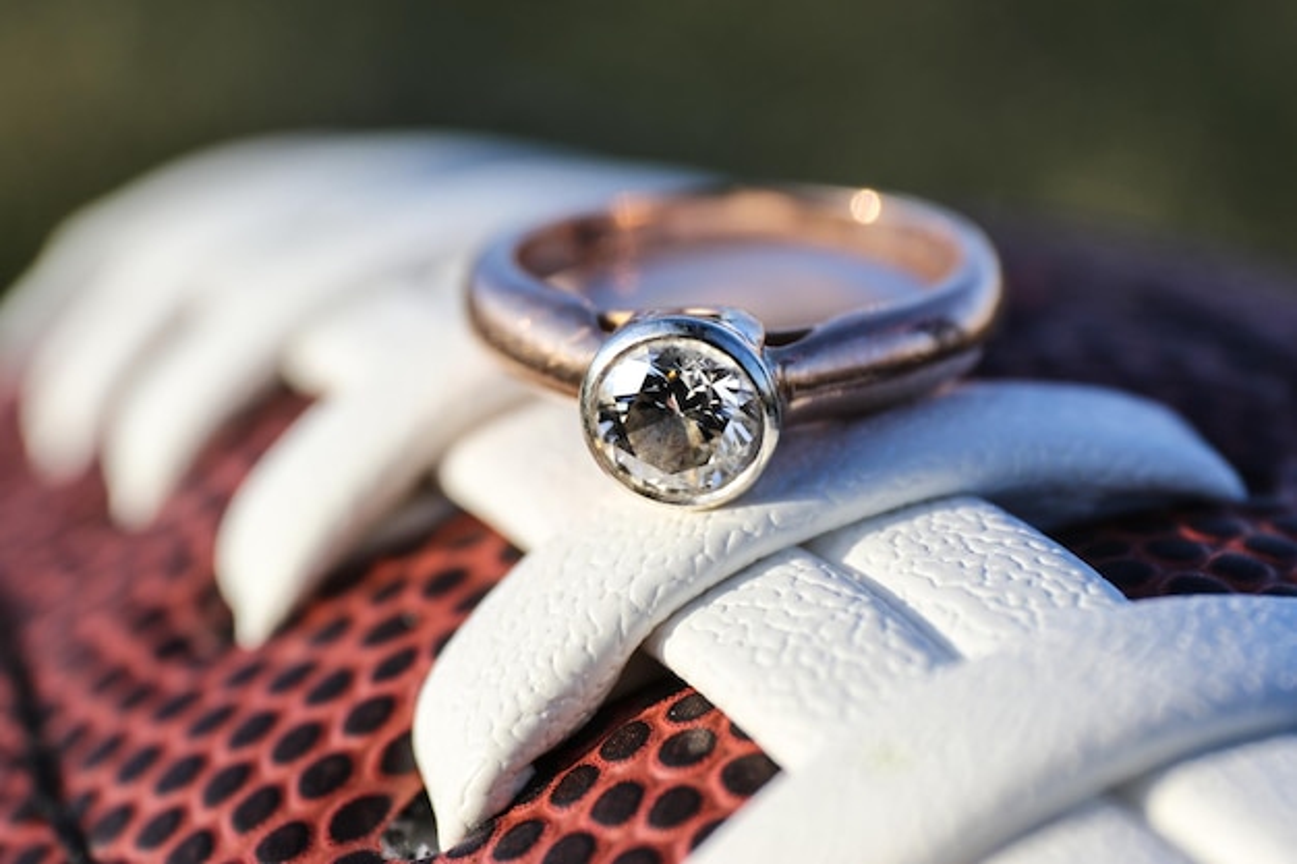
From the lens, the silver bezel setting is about 87 millimeters away.
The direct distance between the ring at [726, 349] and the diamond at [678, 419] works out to 3 millimeters.
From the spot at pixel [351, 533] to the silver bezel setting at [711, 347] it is 22 millimeters.
